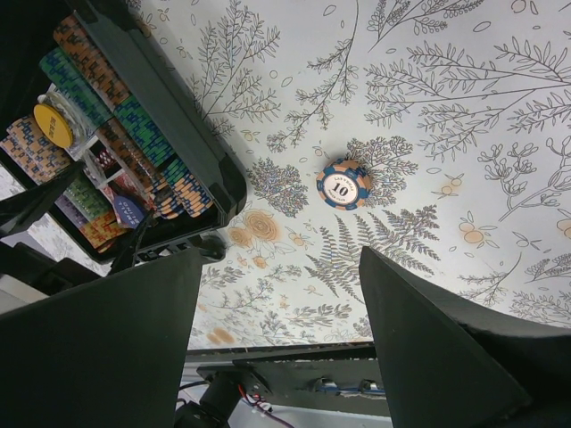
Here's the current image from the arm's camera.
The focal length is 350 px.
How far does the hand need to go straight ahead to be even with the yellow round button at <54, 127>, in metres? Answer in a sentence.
For the fingertips to be even with the yellow round button at <54, 127>, the arm must advance 0.22 m.
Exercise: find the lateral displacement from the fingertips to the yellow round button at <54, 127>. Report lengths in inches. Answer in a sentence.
The side-to-side move that centers the gripper on the yellow round button at <54, 127> is 9 in to the left.
